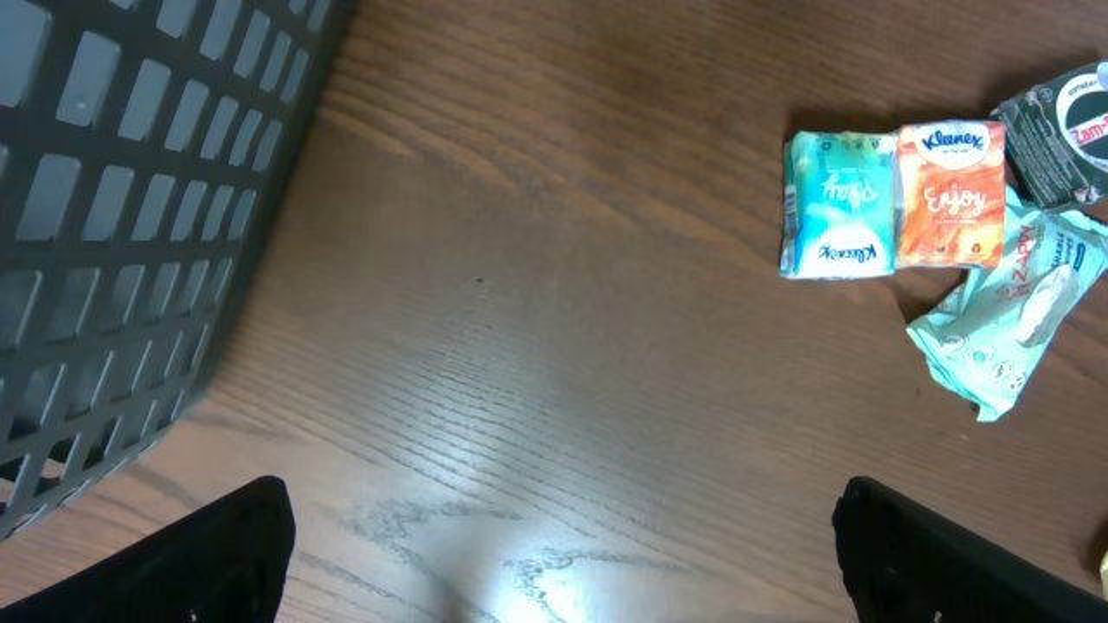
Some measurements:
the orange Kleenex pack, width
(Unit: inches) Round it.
2in
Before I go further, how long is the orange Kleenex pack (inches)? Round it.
3in
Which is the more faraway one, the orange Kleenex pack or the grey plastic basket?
the orange Kleenex pack
